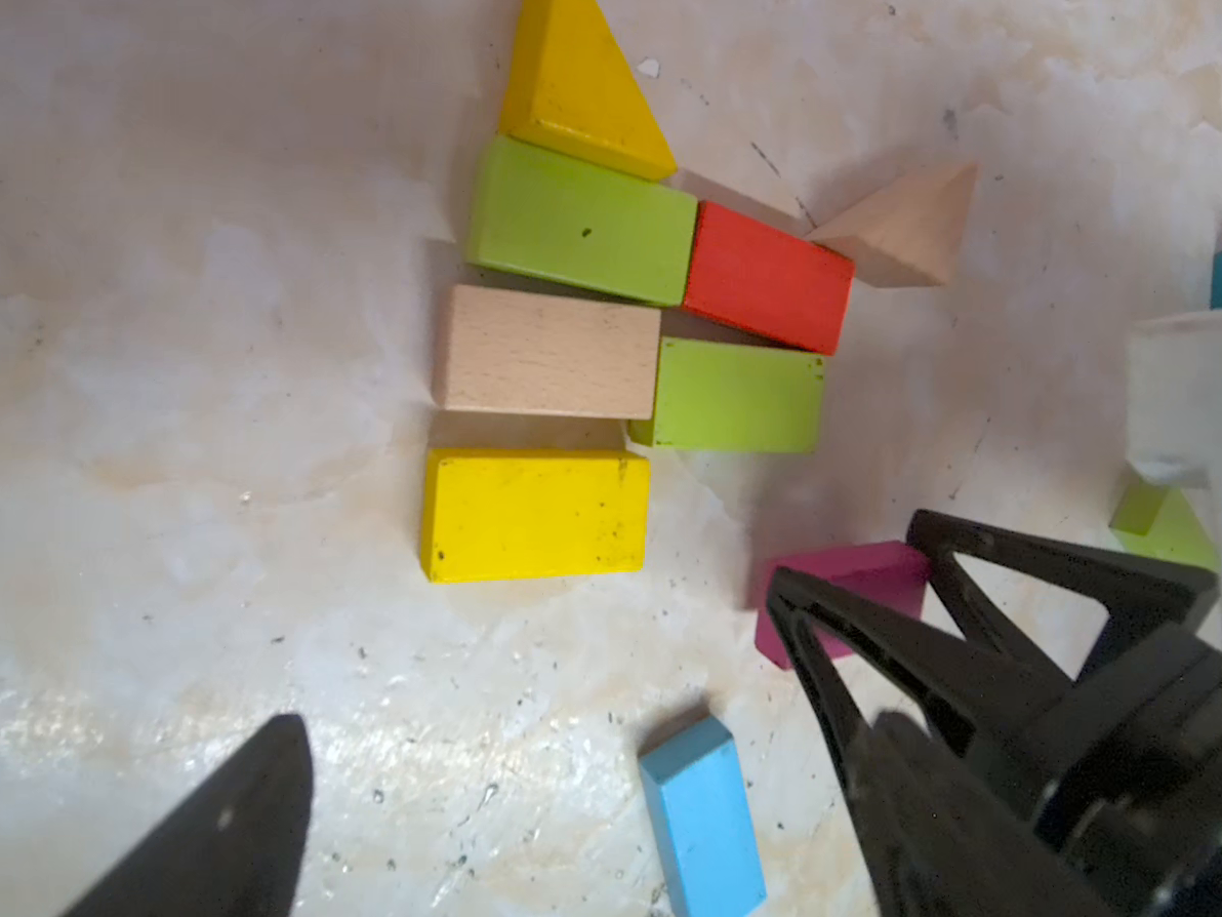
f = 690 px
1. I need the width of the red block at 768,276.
About 3.0 cm
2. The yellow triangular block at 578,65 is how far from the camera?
About 16.3 cm
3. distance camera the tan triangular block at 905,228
About 20.8 cm
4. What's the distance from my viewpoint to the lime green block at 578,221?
About 18.0 cm
